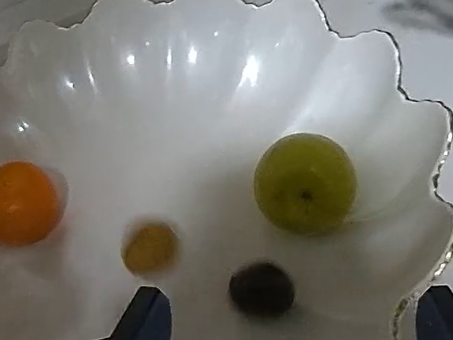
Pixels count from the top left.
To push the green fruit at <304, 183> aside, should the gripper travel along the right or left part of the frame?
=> right
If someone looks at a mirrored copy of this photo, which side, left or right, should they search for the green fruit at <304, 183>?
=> left
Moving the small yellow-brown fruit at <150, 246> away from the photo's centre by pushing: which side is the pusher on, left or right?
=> right
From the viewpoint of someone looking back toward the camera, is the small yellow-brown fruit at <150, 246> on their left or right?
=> right
